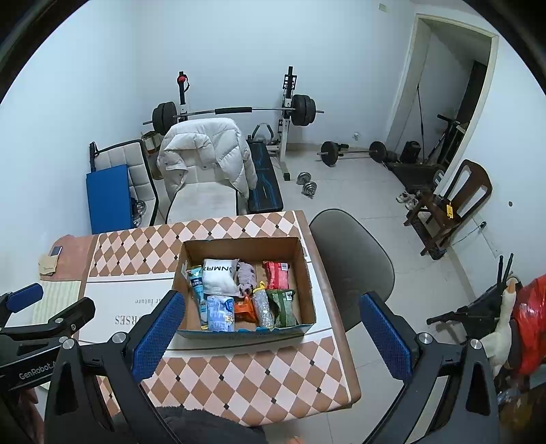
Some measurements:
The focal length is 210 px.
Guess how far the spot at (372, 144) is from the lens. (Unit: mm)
Roughly 2470 mm.
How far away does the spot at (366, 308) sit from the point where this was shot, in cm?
The camera is 10.0 cm from the spot at (366, 308).
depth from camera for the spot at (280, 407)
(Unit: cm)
Estimated at 38.0 cm.
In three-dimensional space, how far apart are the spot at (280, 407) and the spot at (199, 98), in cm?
Straight line: 230.7 cm.
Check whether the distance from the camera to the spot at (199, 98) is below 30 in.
no
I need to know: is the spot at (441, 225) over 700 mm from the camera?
yes
